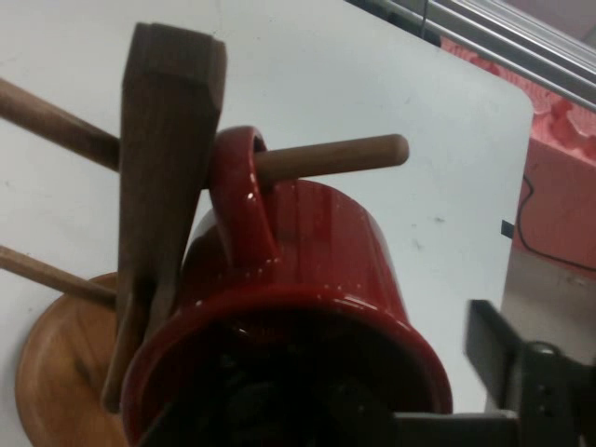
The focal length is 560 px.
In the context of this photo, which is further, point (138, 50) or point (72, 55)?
point (72, 55)

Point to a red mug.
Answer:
(317,241)

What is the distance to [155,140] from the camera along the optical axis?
13.9 cm

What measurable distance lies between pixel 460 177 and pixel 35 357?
42.5cm

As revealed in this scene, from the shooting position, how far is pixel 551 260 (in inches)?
55.36

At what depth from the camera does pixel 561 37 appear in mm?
894

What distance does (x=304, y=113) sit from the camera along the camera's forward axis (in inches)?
22.56

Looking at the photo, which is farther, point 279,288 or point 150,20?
point 150,20

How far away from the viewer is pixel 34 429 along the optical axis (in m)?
0.357

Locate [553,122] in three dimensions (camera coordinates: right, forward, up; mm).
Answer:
(485, 1081, 191)

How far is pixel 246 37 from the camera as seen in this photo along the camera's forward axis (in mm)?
601

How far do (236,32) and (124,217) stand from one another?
47.9cm

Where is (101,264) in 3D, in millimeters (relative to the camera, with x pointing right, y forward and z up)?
(-153, 438, -33)

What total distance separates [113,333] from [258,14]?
1.283 ft

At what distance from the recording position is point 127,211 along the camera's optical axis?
0.163 metres

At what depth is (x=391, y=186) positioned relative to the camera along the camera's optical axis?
55.8 cm

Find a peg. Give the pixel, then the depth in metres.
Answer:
[340,156], 0.147 metres

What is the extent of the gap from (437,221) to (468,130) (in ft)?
0.444

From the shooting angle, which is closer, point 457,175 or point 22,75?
point 22,75

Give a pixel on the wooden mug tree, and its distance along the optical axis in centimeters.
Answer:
(169, 140), 13.8 centimeters
